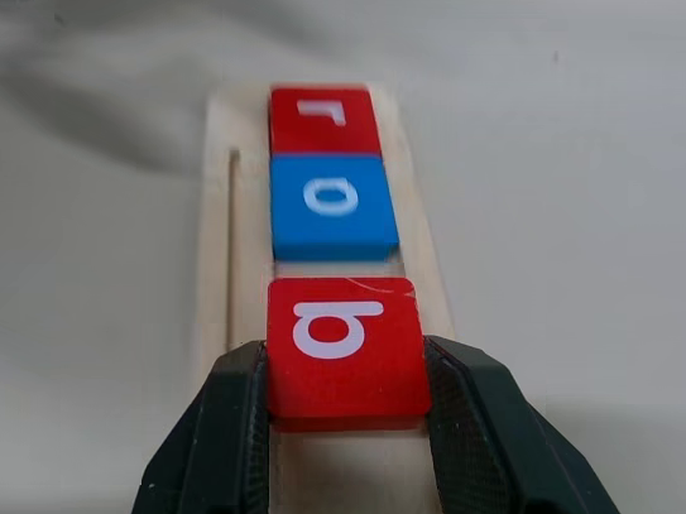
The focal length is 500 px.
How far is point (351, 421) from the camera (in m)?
0.088
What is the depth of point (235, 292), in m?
0.119
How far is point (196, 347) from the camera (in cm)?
11.2
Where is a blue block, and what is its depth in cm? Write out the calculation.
Location: (332, 205)
Edge pixels: (272, 208), (392, 208)
Span in the image = 392 - 272 = 120 px
True span ~ 3.1 cm
Distance from the camera = focal length * true span / span in the image = 500 * 3.1 / 120 = 12.9 cm
